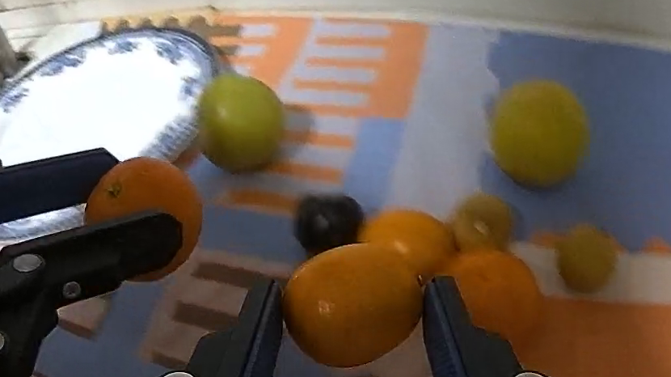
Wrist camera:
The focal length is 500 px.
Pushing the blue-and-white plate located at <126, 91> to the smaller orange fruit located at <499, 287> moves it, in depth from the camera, closer
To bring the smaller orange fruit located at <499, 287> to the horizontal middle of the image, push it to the left.
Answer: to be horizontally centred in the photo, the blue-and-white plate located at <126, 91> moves right.
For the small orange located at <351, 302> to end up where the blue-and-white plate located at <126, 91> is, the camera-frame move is 6.3 inches left, 3.1 inches up and 8.6 inches forward.
